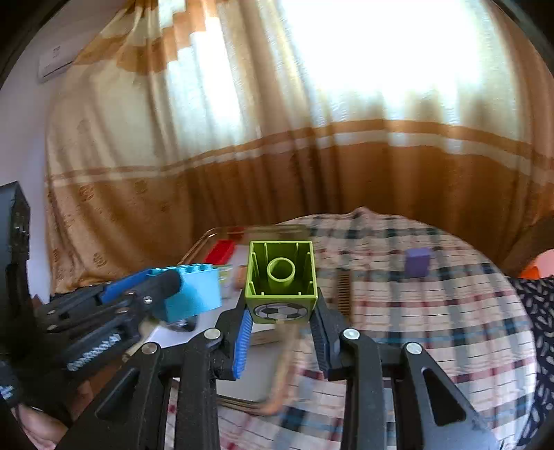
What distance is the spot at pixel <103, 253> from the camera at, in cm?
77.5 centimeters
Depth estimate for the spot at pixel <410, 117>, please. Measure in cm.
37.3 centimeters
Where along the depth axis is the spot at pixel <249, 63>, counting from the camera, in cm?
51.8 centimeters
Which is farther from the spot the photo was taken from, the spot at pixel <344, 357> or the spot at pixel <225, 244>?
the spot at pixel <225, 244>
I'm wondering how far the spot at pixel <103, 253> is from the spot at pixel <226, 99>. Measure in cm.
91.3 centimeters
How do the spot at pixel <226, 99> and the spot at pixel <179, 183> compare, which is closer to the camera?
the spot at pixel <226, 99>
